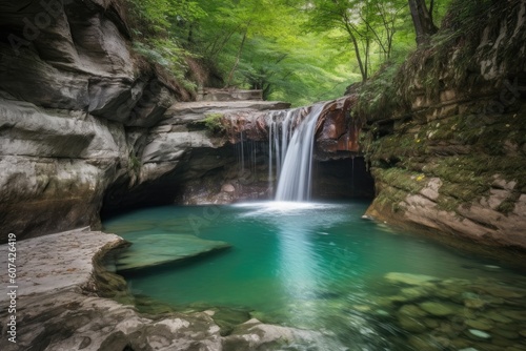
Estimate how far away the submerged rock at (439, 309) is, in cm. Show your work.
Endpoints: (418, 305), (455, 312)
Actual size ~ 39.8 cm
Apparent size = sqrt((455 - 418)**2 + (312 - 305)**2) = 38 px
Focal length ~ 300 px
Depth = focal length * actual size / apparent size = 300 * 39.8 / 38 = 314.2 cm
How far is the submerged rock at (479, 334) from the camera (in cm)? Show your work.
Endpoints: (468, 329), (490, 336)
Actual size ~ 21.2 cm
Apparent size = sqrt((490 - 468)**2 + (336 - 329)**2) = 23 px
Depth = focal length * actual size / apparent size = 300 * 21.2 / 23 = 276.5 cm
